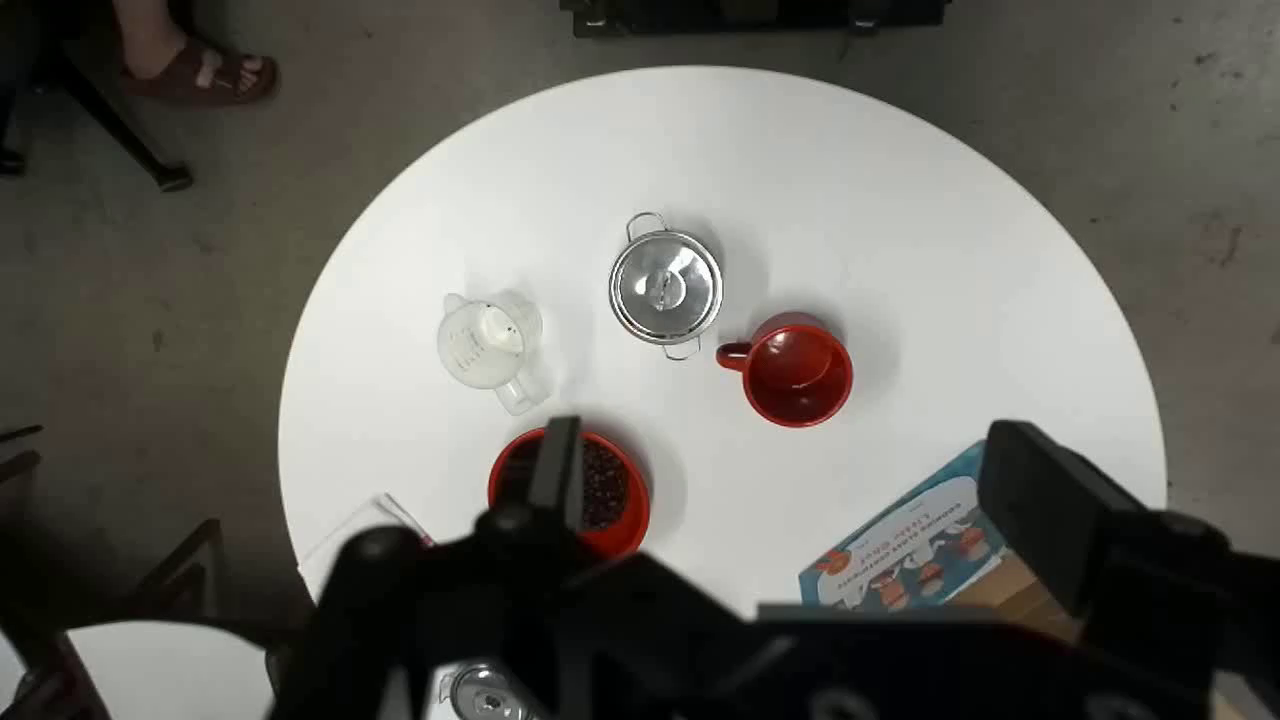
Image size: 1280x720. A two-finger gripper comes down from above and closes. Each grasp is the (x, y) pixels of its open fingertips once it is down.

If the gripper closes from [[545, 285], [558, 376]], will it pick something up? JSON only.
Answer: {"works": false, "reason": "slips"}

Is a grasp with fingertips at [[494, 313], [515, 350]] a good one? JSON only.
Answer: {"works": false, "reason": "too_narrow"}

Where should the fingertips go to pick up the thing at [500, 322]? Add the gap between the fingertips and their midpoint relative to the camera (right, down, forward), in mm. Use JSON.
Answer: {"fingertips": [[479, 290], [529, 373]], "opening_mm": 90, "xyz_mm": [-127, -28, 682]}

